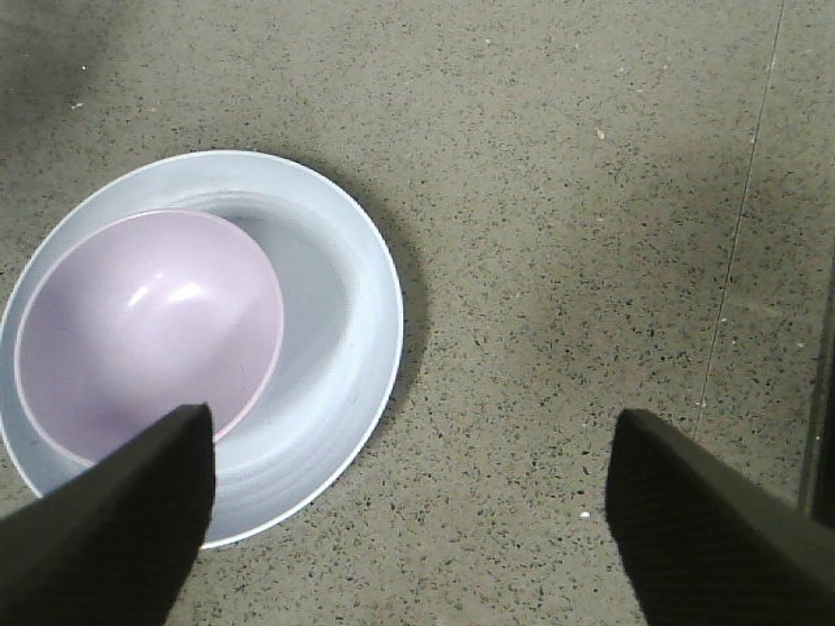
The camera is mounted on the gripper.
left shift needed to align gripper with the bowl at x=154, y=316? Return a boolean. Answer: true
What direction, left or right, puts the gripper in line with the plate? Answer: left
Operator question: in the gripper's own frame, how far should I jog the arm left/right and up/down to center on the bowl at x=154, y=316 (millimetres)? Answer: left by 151 mm; down by 78 mm
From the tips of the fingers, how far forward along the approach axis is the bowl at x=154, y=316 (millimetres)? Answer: 247 mm
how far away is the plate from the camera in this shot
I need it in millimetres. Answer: 351 mm
